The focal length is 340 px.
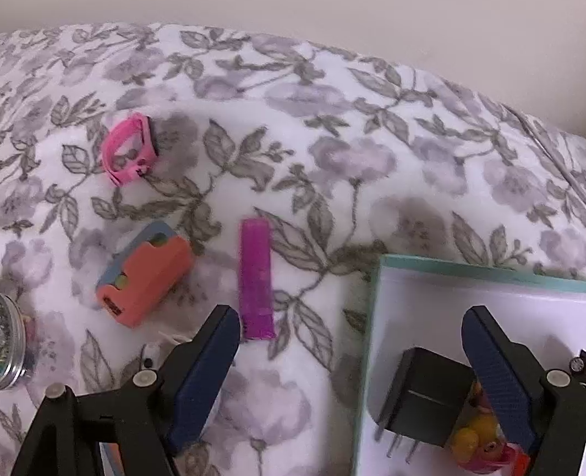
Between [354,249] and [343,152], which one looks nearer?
[354,249]

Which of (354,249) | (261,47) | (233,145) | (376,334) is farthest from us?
(261,47)

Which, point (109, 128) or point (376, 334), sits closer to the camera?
point (376, 334)

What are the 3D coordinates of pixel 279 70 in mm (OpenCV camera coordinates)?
(-19, -167, 312)

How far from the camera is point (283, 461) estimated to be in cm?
17.0

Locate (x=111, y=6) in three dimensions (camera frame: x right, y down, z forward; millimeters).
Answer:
(-285, -325, 359)

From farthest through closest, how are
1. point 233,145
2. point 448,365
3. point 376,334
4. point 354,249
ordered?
point 233,145 → point 354,249 → point 376,334 → point 448,365

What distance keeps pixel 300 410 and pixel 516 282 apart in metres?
0.17

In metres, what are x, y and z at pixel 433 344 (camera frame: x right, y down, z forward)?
(0.089, 0.071, 0.199)

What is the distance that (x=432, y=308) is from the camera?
0.21 m

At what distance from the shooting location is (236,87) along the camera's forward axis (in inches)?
11.81

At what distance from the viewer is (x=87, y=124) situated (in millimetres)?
279

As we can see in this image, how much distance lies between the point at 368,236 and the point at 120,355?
0.627ft

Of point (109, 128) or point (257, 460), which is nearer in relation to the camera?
point (257, 460)

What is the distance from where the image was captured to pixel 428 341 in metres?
0.20

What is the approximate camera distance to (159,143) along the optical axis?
268 mm

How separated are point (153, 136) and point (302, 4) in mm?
218

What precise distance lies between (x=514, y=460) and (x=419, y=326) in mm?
110

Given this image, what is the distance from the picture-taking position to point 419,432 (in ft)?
0.50

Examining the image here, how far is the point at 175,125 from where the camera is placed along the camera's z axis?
10.89 inches

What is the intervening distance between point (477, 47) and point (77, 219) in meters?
0.43

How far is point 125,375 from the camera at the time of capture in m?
0.19

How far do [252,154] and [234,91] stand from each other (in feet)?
0.27
